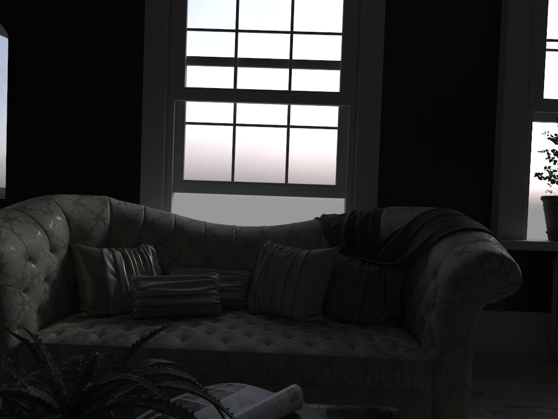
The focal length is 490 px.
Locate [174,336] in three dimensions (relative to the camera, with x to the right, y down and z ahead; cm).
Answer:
(-52, 64, 246)

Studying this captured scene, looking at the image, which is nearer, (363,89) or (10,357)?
(10,357)

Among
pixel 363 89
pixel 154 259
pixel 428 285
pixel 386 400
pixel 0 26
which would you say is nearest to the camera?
pixel 386 400

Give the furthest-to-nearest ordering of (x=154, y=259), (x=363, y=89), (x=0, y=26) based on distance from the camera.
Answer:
(x=0, y=26) > (x=363, y=89) > (x=154, y=259)

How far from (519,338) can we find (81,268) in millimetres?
3313

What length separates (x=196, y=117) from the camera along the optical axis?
393cm

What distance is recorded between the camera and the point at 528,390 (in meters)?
3.11

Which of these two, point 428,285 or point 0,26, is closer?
point 428,285

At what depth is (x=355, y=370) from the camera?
2.30m

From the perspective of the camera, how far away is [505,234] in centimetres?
380

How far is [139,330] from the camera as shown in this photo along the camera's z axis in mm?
2517

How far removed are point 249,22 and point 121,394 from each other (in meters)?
3.55

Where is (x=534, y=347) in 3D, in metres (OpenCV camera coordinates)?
(2.03, 1.10, 3.91)

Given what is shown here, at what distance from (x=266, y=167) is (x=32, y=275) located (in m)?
1.93

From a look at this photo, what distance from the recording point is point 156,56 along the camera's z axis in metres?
3.82

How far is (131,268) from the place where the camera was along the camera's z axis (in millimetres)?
2952

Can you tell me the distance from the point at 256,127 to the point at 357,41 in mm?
1020

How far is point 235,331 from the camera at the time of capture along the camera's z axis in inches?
101

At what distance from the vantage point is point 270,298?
9.59 ft

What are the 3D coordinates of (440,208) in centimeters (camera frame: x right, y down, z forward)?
(96, 0, 295)

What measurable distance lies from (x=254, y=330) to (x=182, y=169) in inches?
68.5

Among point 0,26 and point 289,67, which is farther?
point 0,26

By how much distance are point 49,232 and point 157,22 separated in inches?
74.9
